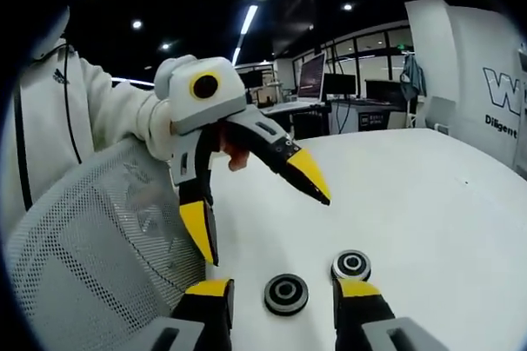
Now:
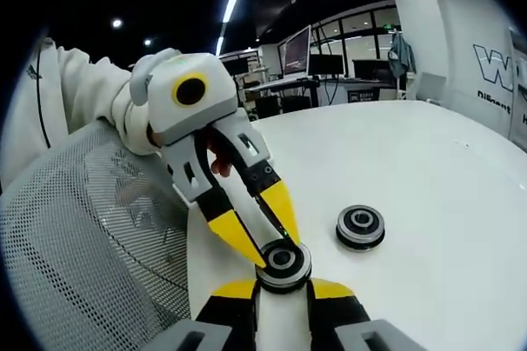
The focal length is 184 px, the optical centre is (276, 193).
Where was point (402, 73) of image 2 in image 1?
[413, 96]
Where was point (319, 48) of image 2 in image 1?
[333, 66]
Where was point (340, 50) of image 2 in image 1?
[353, 70]
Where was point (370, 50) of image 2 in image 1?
[383, 70]
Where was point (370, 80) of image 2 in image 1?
[381, 102]
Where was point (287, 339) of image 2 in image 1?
[284, 350]
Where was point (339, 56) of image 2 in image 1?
[352, 76]
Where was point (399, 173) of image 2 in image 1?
[395, 216]
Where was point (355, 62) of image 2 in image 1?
[367, 82]
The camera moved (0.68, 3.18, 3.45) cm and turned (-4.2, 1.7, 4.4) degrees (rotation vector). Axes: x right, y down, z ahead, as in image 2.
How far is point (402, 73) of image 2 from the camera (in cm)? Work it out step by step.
Match in image 1: (413, 96)
Lens distortion: too large to triangulate
Depth ≈ 152.3 cm
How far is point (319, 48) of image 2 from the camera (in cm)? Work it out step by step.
Match in image 1: (333, 66)
Lens distortion: too large to triangulate
Depth ≈ 341.2 cm
